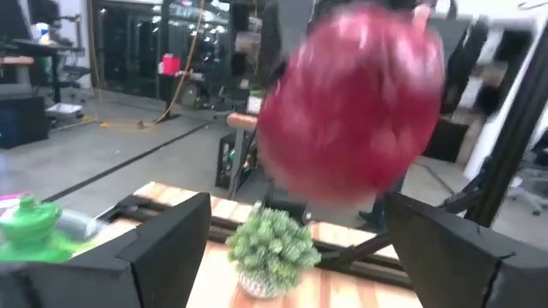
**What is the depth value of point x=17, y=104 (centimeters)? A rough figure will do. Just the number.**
276

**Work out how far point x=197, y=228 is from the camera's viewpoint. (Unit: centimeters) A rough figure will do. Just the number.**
9

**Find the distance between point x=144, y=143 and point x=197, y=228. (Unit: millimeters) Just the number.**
3692

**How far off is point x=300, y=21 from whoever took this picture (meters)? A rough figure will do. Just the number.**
0.16

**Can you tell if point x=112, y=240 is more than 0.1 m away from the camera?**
No

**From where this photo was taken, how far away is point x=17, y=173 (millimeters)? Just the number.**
2346

